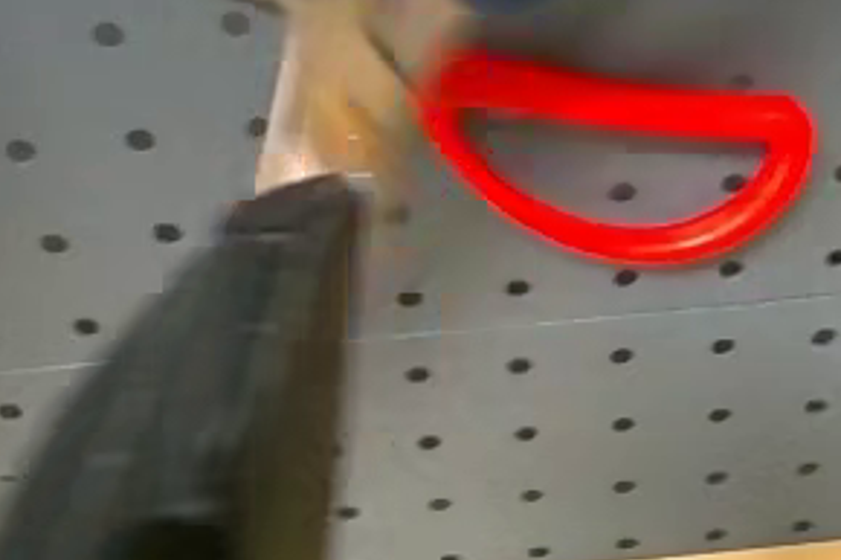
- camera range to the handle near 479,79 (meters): 0.22
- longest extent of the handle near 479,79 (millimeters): 77
